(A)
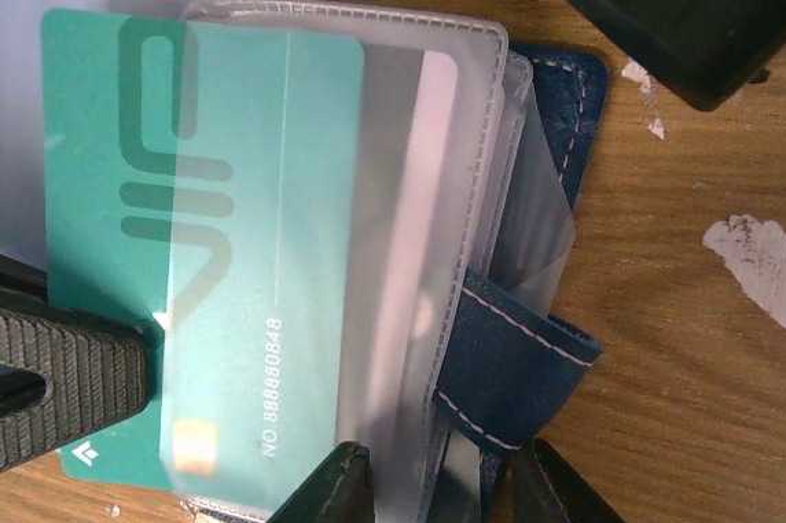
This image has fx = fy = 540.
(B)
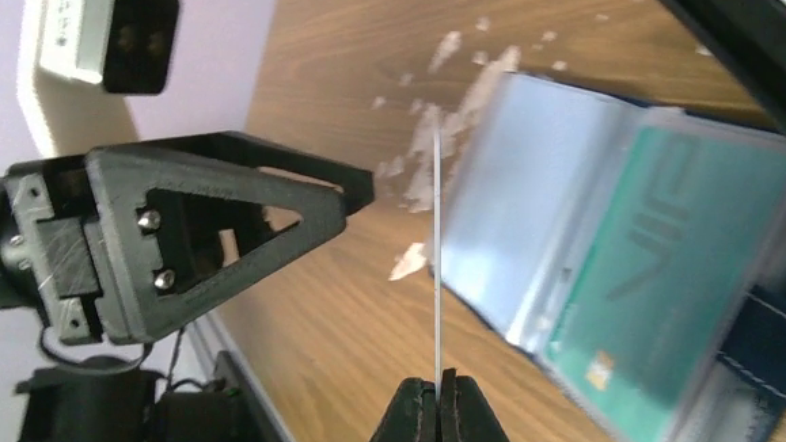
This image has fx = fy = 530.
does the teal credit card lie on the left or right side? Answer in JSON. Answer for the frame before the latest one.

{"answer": "left"}

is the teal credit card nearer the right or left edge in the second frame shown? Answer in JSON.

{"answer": "right"}

